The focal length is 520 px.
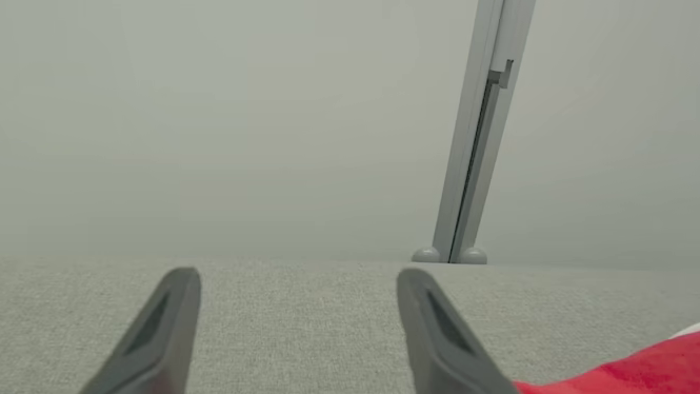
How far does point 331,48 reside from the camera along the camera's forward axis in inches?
25.68

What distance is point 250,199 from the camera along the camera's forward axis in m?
0.715

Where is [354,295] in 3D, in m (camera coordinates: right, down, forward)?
(0.003, 0.073, 0.379)

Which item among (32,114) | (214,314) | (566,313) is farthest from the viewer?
(32,114)

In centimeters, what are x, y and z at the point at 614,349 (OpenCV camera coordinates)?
(17.1, 9.9, 33.5)

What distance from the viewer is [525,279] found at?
434 millimetres

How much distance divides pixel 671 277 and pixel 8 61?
29.84 inches

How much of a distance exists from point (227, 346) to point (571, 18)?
0.589 meters

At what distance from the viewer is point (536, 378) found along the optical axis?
29.8cm

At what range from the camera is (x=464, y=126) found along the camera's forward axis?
711mm

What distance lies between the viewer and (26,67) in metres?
0.622

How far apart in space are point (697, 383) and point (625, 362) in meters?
0.033

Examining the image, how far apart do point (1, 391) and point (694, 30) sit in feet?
2.686

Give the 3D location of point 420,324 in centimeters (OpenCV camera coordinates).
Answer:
(1.2, 2.2, 8.8)

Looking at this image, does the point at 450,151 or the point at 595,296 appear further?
the point at 450,151

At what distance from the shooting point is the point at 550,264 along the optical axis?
80.2 centimetres

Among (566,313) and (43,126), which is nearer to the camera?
(566,313)

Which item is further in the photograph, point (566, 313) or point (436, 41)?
point (436, 41)

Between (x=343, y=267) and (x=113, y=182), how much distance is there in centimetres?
42.1

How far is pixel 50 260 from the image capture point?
411mm

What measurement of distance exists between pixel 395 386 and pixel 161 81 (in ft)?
1.687

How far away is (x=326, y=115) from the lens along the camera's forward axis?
683 mm

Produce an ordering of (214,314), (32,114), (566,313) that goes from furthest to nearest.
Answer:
(32,114) > (566,313) > (214,314)
